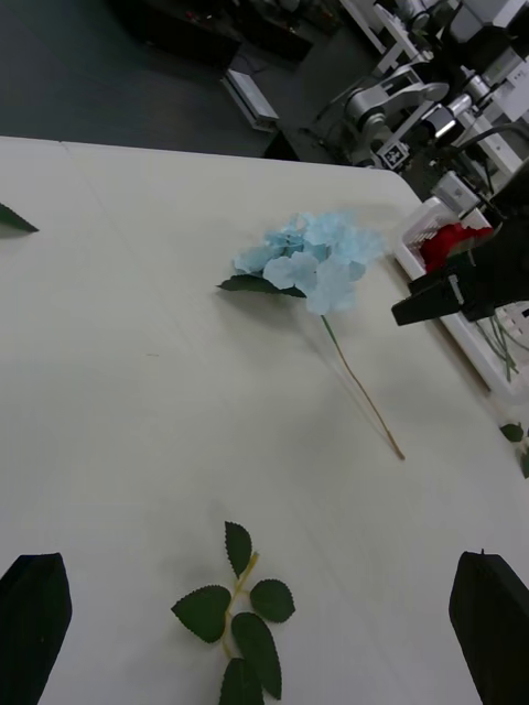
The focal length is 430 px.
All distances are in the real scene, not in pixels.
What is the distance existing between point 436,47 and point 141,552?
8.153 feet

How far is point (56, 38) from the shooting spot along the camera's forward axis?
6.128 feet

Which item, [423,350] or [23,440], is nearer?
[23,440]

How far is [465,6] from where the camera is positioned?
179.8cm

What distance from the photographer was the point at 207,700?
269mm

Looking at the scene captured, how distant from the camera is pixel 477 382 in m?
0.736

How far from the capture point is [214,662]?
0.926 ft

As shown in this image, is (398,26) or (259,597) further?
(398,26)

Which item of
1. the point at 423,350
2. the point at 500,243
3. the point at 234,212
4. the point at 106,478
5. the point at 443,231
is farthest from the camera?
the point at 443,231

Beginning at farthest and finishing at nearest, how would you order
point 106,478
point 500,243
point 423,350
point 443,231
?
1. point 443,231
2. point 423,350
3. point 500,243
4. point 106,478

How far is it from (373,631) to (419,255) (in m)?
0.680

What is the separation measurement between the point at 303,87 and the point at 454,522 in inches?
144.80

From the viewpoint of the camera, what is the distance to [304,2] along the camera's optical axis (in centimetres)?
358.9

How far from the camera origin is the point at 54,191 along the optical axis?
1.345 feet

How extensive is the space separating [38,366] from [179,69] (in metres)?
2.589

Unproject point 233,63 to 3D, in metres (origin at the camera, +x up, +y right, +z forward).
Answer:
(1.894, -0.190, 2.795)

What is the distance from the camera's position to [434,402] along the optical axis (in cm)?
61.7

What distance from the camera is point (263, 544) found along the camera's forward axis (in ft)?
1.139

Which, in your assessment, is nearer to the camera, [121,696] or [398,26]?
[121,696]

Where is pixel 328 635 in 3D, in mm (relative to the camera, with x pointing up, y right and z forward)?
(-224, 53, 339)

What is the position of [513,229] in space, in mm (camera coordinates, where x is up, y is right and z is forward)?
(106, 214, 366)

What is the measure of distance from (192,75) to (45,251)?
252.7 centimetres

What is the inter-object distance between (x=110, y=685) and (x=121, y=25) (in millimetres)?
2837
